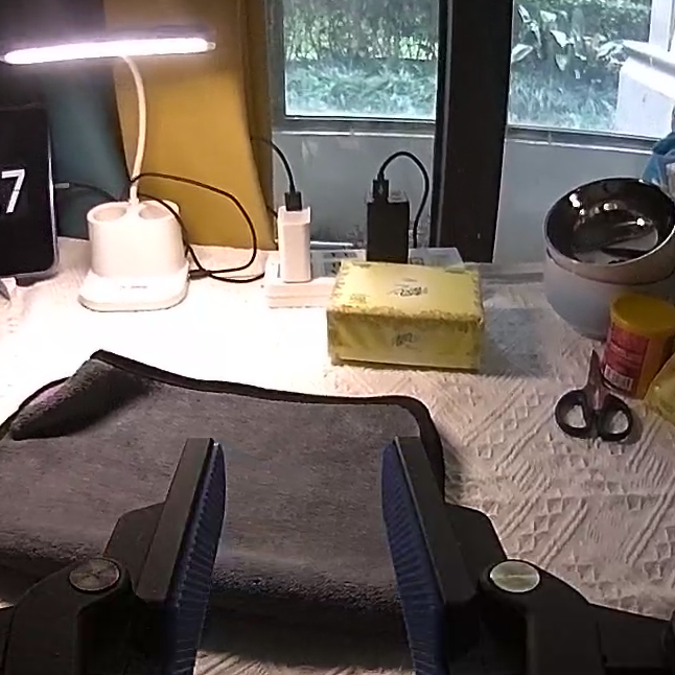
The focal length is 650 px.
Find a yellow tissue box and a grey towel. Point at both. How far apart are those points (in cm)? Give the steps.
Yellow tissue box: pixel (389, 311), depth ≈ 47.8 cm
Grey towel: pixel (92, 448), depth ≈ 39.9 cm
Offset across the image ≈ 22.1 cm
Depth offset = 47.8 - 39.9 = 7.9 cm
Straight-line distance = sqrt(offset across the image^2 + depth offset^2) = sqrt(22.1^2 + 7.9^2) = 23.5 cm
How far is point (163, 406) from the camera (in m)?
0.442
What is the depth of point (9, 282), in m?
0.599
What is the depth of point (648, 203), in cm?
49.7
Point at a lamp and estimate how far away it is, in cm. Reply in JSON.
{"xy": [139, 259], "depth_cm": 60.7}
